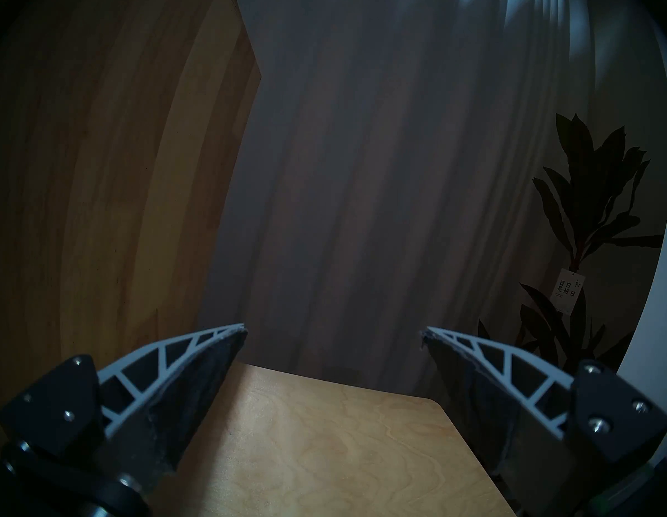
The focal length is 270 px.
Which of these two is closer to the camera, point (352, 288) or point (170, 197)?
point (170, 197)

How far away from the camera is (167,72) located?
0.464 ft

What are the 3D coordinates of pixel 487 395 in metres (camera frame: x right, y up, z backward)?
(0.043, -0.038, -0.069)

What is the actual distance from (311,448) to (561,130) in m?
1.00

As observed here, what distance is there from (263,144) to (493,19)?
1.03 meters

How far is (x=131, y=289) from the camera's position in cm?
18.5

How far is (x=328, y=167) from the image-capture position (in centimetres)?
88.7

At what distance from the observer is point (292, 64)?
82.8 centimetres

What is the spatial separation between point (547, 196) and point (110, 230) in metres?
1.02

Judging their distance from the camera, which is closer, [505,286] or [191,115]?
[191,115]

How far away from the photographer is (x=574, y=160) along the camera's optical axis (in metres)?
0.66

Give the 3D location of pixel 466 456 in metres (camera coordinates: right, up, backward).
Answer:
(0.176, -0.263, -0.316)

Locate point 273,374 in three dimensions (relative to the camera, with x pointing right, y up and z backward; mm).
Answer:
(-89, -171, -392)

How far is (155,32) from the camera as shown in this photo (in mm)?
111

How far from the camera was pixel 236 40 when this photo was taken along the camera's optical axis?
8.53 inches

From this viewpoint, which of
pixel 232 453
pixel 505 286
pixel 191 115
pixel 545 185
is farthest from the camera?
pixel 505 286

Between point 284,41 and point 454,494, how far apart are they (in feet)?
3.87

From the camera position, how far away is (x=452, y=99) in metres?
0.87

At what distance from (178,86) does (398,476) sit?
0.41m

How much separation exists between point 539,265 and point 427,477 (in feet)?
3.38

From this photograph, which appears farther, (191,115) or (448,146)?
(448,146)

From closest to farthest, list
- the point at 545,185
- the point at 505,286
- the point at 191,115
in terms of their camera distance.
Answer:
the point at 191,115 → the point at 545,185 → the point at 505,286

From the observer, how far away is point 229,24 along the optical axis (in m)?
0.19
